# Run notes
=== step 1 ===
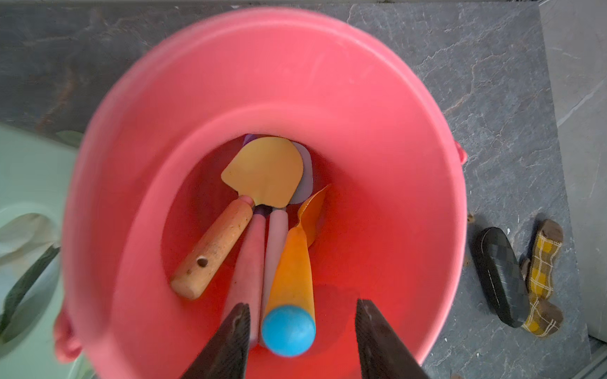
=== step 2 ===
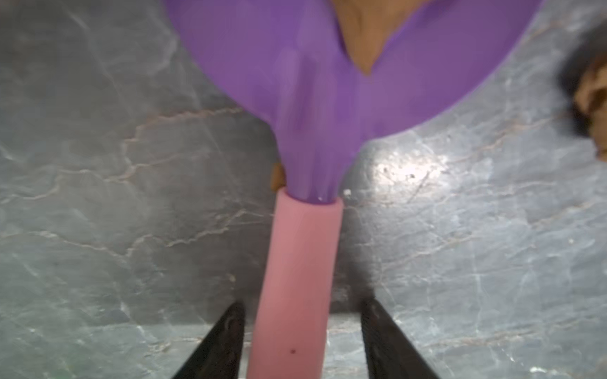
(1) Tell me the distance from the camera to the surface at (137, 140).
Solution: 6.4 cm
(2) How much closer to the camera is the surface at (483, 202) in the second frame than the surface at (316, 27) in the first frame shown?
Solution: 3.6 cm
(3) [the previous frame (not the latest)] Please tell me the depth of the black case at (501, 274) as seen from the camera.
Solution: 36.5 cm
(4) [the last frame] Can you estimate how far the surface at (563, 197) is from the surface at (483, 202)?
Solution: 2.5 cm
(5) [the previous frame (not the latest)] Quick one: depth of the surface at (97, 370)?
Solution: 9.3 cm
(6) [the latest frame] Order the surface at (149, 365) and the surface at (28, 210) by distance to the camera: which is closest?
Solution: The surface at (28, 210)
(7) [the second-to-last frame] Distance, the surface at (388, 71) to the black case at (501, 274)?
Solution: 39.5 cm
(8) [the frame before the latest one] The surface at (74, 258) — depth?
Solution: 8.8 cm
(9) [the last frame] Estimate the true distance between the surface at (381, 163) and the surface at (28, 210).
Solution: 11.0 cm
